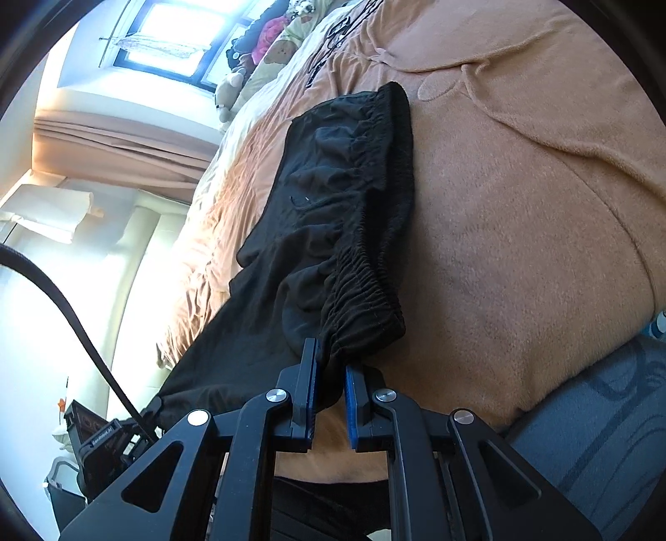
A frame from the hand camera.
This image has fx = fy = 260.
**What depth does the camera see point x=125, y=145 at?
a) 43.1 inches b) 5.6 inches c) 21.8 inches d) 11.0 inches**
a) 43.1 inches

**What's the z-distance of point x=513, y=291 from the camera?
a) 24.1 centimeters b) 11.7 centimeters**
b) 11.7 centimeters

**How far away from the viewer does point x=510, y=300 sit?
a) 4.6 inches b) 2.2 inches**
a) 4.6 inches

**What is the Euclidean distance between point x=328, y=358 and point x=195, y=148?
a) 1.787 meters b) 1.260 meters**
a) 1.787 meters

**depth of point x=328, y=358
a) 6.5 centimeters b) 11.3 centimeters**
b) 11.3 centimeters

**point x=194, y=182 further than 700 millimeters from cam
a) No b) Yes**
b) Yes

